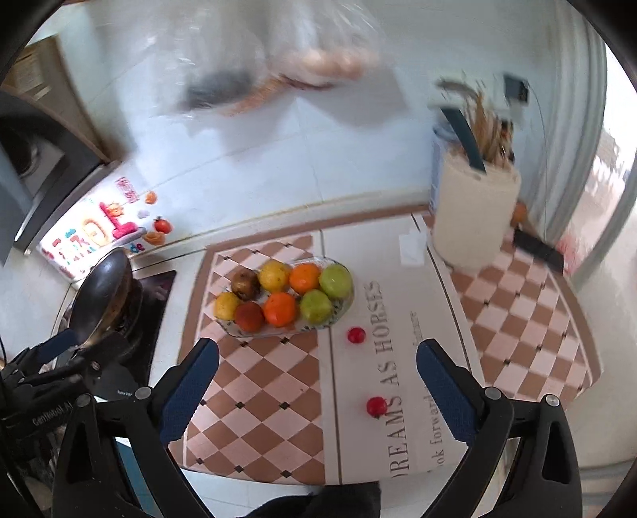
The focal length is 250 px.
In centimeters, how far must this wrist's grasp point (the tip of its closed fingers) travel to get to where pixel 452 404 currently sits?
7.7

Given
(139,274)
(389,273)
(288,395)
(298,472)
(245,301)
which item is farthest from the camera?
(139,274)

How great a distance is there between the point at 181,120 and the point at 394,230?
528 millimetres

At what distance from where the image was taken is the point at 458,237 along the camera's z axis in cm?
39.9

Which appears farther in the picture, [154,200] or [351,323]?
[154,200]

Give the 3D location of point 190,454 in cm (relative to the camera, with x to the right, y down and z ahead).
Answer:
(-23.5, 33.9, 31.7)

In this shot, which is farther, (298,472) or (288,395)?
(288,395)

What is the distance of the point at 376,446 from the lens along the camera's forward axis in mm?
293

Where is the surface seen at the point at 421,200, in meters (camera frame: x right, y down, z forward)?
(0.265, -0.181, 0.572)

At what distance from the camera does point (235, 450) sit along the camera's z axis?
32.0cm

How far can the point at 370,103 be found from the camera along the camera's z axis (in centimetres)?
39.1

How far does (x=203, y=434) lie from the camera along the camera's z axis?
343 millimetres

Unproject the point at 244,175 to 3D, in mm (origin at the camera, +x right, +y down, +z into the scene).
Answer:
(-163, -215, 508)

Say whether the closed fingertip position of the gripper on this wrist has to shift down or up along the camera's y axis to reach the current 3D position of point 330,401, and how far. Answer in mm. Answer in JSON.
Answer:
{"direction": "down", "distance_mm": 169}

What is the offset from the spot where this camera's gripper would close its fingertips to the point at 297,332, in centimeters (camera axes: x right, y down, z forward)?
(-3.7, 7.5, 31.1)

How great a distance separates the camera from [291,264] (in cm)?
53.2

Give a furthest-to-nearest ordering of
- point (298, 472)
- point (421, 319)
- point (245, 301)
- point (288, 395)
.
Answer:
point (245, 301) > point (421, 319) > point (288, 395) > point (298, 472)

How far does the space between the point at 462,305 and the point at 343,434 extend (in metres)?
0.303

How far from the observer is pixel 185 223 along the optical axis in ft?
1.961

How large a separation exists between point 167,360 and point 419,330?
20.72 inches

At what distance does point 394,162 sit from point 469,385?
533 mm

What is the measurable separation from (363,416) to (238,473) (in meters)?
0.234

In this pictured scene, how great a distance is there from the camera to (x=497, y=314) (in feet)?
1.198

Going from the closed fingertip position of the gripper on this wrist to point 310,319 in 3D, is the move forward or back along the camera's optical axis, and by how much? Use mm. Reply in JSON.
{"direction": "forward", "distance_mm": 277}

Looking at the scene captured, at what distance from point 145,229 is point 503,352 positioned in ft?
2.990

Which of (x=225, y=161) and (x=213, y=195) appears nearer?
(x=225, y=161)

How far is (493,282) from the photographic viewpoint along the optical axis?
0.404 m
